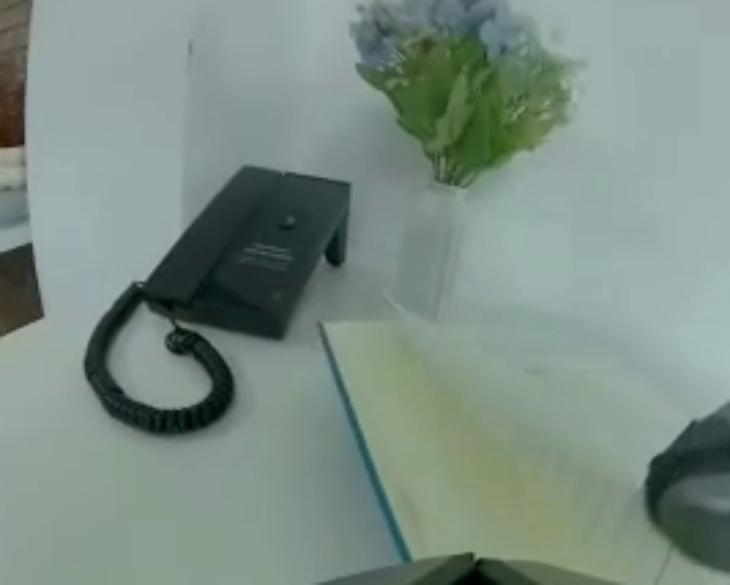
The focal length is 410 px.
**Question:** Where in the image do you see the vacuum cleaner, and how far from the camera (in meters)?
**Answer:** This photo doesn't show any vacuum cleaner.

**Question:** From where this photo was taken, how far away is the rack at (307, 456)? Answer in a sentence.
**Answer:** No rack in view, so I can't say.

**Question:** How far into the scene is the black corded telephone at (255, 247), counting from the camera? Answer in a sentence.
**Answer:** It's roughly 0.365 m from the lens.

